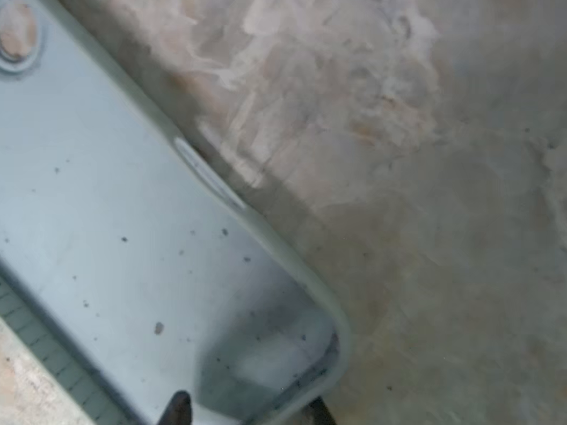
<question>How far away from the viewer does the point at (324, 316) sit? Tell me briefly.</question>
<answer>3.6 in.</answer>
<question>How far back from the lens is the point at (231, 394)? Answer in a sentence.</question>
<answer>The point at (231, 394) sits about 3.9 in away.</answer>
<question>How far away does the point at (255, 295) sit from the point where this was shot? Answer in a sentence.</question>
<answer>It's 3.6 in away.</answer>
<question>The point at (518, 17) — depth? Tell me briefly.</question>
<answer>3.0 in from the camera.</answer>
